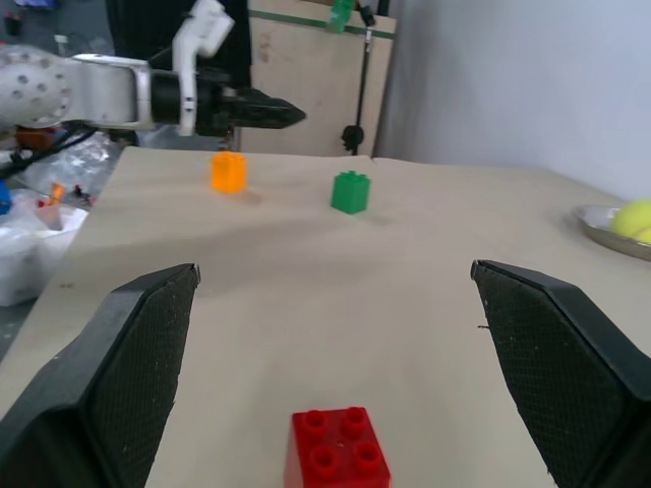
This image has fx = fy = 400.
the spot at pixel (17, 55) depth value: 0.274 m.
the spot at pixel (128, 469) depth (from camera): 0.064 m.
Euclidean distance the spot at pixel (318, 203) to the spot at pixel (581, 221): 0.353 m.
measured depth of the spot at pixel (315, 434): 0.147 m.
z offset the spot at pixel (581, 221) from the spot at pixel (107, 61): 0.213 m.
nearer to lens (the spot at pixel (28, 78) / the spot at pixel (318, 203)): The spot at pixel (28, 78).
